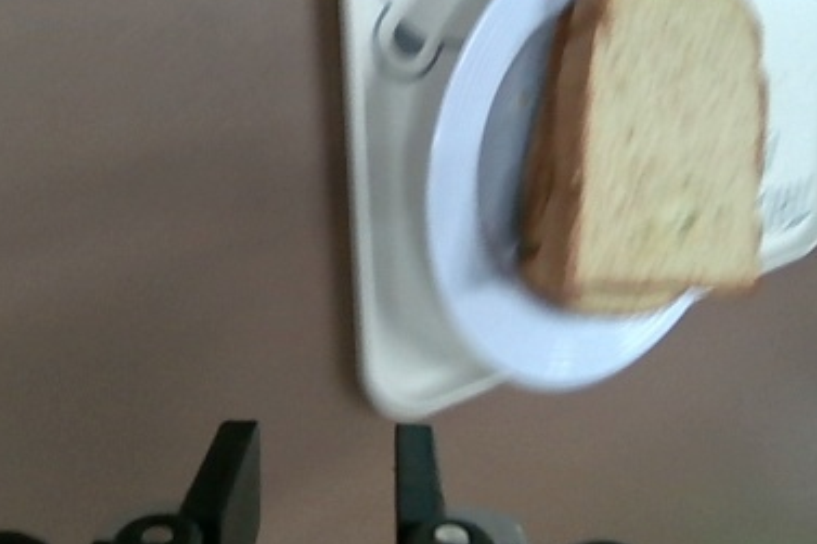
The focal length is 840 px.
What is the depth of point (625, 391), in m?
0.49
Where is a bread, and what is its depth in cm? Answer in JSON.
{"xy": [644, 154], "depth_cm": 35.4}
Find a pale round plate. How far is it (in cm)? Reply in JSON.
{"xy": [549, 347], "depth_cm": 40.4}
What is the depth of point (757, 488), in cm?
61.2
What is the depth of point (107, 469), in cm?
32.4
